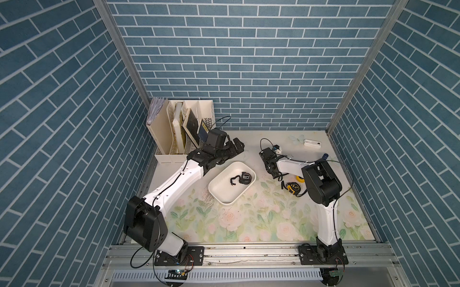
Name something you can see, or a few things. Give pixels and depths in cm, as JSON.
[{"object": "black yellow tape measure", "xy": [293, 187], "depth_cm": 92.4}, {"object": "white storage tray", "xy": [229, 185], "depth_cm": 96.4}, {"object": "black cover book", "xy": [190, 126], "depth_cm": 100.9}, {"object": "white plastic file organizer", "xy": [190, 121], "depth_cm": 101.1}, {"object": "beige file folder", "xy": [158, 123], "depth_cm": 87.8}, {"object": "round black tape measure", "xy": [245, 178], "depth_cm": 95.7}]
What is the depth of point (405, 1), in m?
0.696
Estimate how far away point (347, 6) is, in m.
0.731
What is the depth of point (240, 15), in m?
0.746
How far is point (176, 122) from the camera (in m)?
0.896
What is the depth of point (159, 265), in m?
0.727
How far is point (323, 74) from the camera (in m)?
0.958
